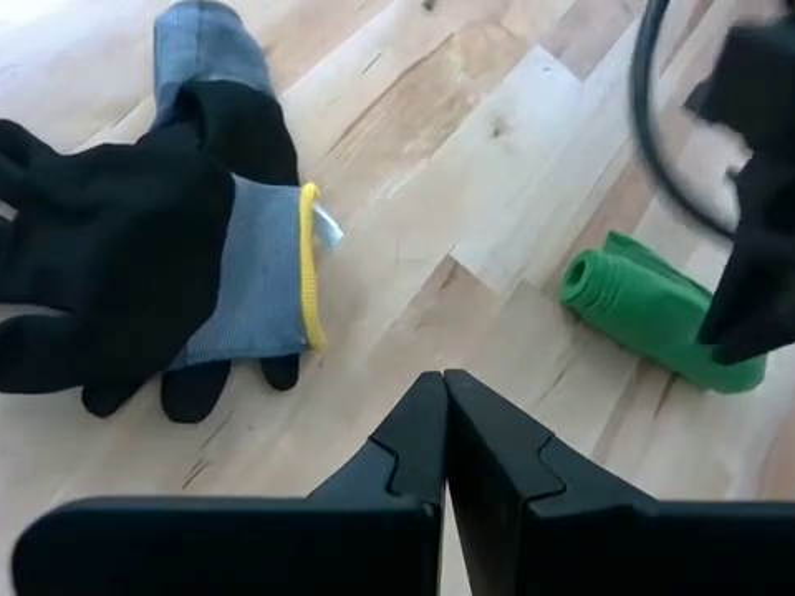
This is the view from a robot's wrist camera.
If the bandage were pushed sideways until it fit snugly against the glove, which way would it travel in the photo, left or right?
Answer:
left
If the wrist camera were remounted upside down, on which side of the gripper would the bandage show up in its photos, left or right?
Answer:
left
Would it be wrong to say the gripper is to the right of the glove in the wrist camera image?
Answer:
no
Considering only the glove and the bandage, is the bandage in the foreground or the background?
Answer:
the background
